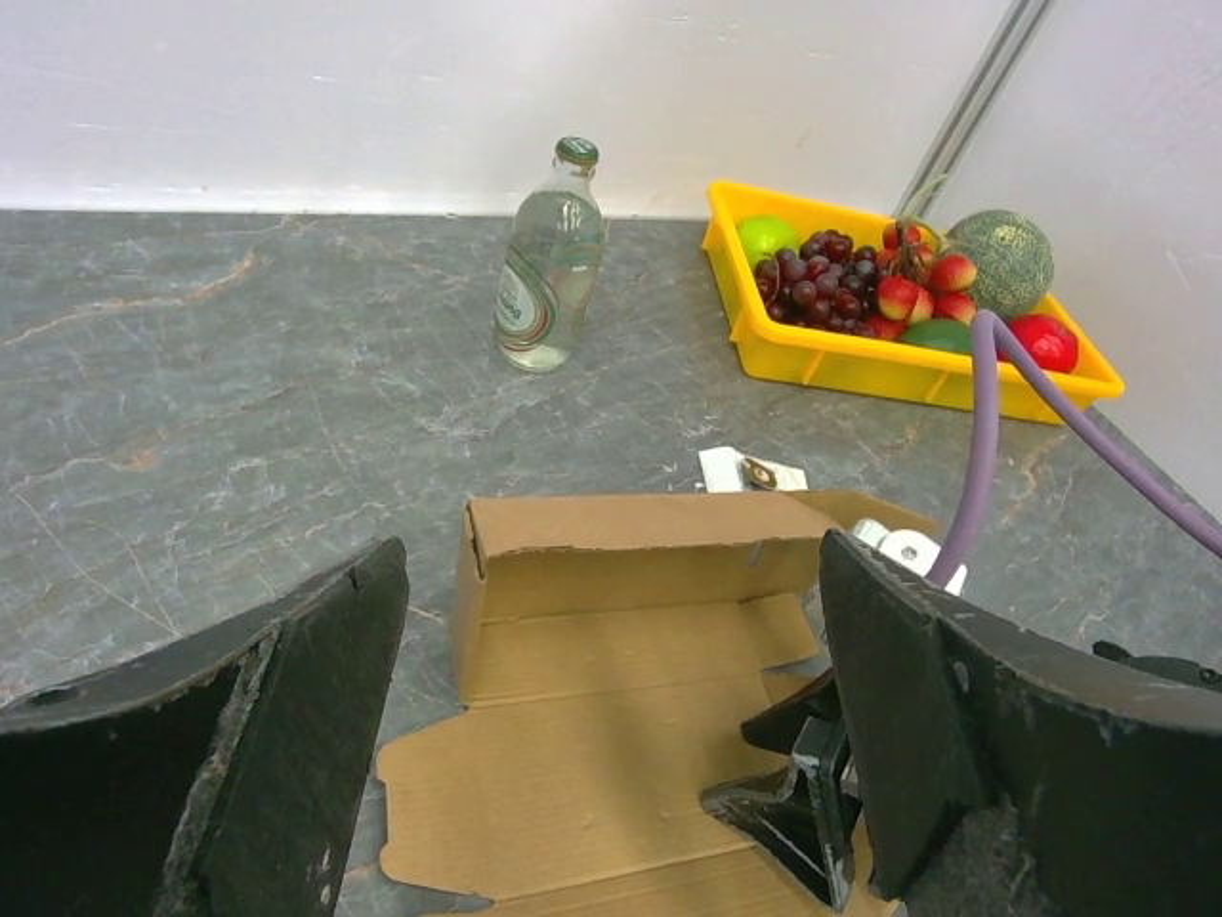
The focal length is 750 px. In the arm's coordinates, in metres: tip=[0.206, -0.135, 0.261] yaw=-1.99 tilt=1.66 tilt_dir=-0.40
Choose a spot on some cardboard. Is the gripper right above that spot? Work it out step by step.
Cardboard: pixel (621, 629)
Going straight down, the gripper lands at: (473, 908)
Error right in the picture ≈ 0.066 m
Error up in the picture ≈ 0.149 m
Picture right, in the arm's axes = (cos(yaw), sin(yaw)) = (cos(-1.99), sin(-1.99)) = (-0.407, -0.913)
Picture up, in the arm's axes = (-sin(yaw), cos(yaw)) = (0.913, -0.407)
Move = error right × picture right + error up × picture up = 0.066 × (-0.407, -0.913) + 0.149 × (0.913, -0.407) = (0.109, -0.121) m
Goal = tip + move = (0.206, -0.135) + (0.109, -0.121) = (0.315, -0.256) m
Distance to move = √(0.109² + (-0.121)²) = 0.163 m
Lined up (within 0.02 m)? 0.163 ≥ 0.02, so no
